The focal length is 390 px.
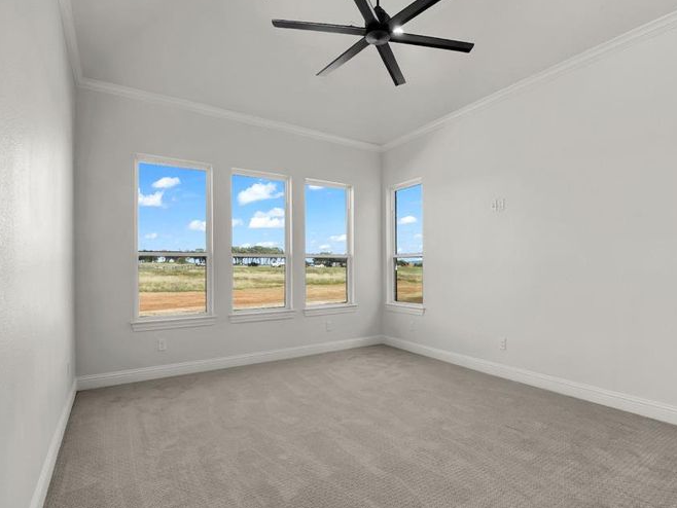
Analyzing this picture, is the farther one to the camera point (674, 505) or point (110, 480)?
point (110, 480)

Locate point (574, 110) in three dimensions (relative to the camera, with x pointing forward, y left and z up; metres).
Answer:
(3.45, -2.14, 1.30)

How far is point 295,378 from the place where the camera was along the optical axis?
4130mm

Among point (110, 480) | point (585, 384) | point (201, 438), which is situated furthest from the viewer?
point (585, 384)

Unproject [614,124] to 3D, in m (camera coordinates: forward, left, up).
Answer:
(3.16, -2.31, 1.08)

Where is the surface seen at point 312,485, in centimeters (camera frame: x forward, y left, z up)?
(215, 14, -128)

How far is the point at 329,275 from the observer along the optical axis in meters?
5.55

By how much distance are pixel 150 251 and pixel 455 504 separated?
12.5ft

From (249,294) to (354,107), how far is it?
8.65 feet

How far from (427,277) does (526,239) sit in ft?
4.88

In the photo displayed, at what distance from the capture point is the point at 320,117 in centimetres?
496

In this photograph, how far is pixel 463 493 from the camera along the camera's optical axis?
6.62 ft

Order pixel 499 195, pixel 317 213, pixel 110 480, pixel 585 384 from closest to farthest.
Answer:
pixel 110 480 < pixel 585 384 < pixel 499 195 < pixel 317 213

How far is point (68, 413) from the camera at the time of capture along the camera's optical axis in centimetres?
320

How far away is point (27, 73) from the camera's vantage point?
1.80m

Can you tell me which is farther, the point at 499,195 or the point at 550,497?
the point at 499,195

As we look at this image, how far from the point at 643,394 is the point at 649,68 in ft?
8.41

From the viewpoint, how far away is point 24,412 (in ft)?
5.62

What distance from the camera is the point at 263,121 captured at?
4.93m

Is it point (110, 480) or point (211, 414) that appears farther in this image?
point (211, 414)

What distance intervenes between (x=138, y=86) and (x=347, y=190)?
9.14 feet

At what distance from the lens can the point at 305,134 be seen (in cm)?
525

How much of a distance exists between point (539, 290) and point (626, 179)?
122 centimetres
